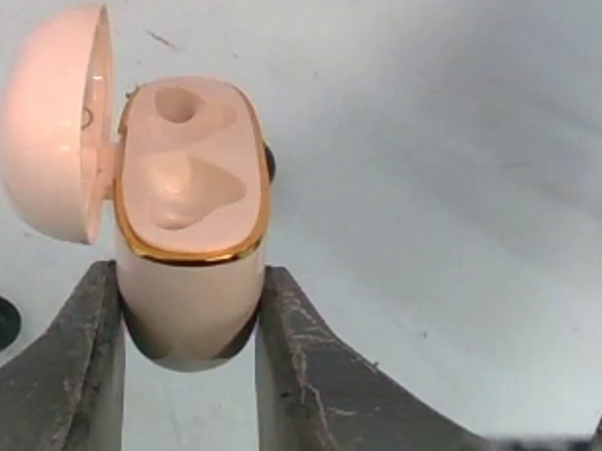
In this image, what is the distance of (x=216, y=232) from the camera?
11.6 centimetres

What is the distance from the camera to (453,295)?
36.3cm

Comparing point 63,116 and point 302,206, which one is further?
point 302,206

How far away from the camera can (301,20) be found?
0.478 m

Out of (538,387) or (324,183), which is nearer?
(538,387)

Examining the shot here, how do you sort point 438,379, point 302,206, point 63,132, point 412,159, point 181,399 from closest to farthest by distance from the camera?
1. point 63,132
2. point 181,399
3. point 438,379
4. point 302,206
5. point 412,159

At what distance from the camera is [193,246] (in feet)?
0.373

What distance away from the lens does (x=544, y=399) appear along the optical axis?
0.337m

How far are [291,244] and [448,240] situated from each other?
0.071 metres

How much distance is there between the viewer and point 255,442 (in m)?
0.301

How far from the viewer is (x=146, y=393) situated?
305 mm

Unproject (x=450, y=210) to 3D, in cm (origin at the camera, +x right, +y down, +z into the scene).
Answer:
(6.7, -0.7, 39.6)

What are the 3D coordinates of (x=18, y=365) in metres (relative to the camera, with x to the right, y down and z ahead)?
(-0.033, 0.016, 0.097)

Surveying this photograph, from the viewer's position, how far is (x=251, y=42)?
1.501 feet

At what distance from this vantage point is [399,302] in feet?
1.163

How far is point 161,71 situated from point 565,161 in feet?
0.683

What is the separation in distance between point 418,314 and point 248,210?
0.241 metres

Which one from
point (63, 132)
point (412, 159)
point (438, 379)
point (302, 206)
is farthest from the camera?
point (412, 159)

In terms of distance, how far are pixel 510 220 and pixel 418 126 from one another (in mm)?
69

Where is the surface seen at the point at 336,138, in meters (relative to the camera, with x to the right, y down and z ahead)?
(0.016, -0.043, 0.416)

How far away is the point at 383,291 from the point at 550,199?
10.9 centimetres

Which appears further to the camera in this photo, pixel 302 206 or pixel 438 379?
pixel 302 206

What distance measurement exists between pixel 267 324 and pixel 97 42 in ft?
0.167
